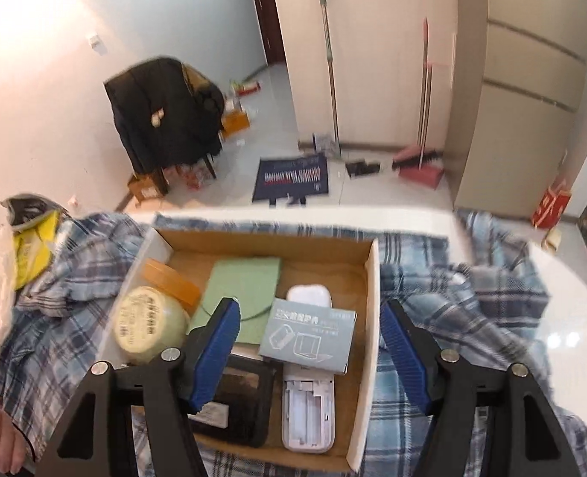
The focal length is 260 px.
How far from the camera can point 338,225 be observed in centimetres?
29.2

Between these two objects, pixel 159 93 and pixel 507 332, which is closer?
pixel 507 332

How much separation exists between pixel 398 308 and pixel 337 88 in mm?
1496

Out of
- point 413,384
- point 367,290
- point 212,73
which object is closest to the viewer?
point 413,384

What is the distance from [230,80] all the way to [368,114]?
7.355 ft

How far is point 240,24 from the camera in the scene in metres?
2.633

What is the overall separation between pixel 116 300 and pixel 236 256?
180 millimetres

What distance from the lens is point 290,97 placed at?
240.5 centimetres

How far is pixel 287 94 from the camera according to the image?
2.503 m

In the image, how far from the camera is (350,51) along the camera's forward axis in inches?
43.41

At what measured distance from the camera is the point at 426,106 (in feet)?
3.346

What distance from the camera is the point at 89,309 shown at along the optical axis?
0.891 feet

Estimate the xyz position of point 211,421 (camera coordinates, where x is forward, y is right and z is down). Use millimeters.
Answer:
(148, -61, 131)

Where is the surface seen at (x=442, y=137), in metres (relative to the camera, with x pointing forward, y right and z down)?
(1.295, 0.883, -0.601)

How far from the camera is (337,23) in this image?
0.995 m

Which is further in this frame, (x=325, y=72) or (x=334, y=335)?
(x=325, y=72)

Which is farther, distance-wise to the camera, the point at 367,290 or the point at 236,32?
the point at 236,32

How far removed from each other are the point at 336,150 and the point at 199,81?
91.8 cm

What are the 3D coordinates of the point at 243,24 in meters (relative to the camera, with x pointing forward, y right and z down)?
(2.676, -0.737, -2.929)

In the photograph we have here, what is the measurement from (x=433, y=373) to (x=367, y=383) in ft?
0.343

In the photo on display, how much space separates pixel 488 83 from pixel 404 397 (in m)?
1.062

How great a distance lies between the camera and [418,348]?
0.077m

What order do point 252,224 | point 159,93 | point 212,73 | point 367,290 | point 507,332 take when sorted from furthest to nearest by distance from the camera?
point 212,73 → point 159,93 → point 252,224 → point 367,290 → point 507,332
